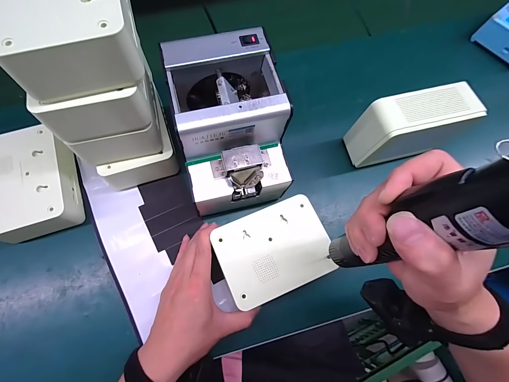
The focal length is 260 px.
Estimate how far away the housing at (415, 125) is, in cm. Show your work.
Edge pixels: (343, 140), (486, 107)
Physical size ~ 21.5 cm
Apparent size = sqrt((486 - 343)**2 + (140 - 107)**2) = 147 px
Depth = focal length * physical size / apparent size = 260 * 21.5 / 147 = 38.0 cm
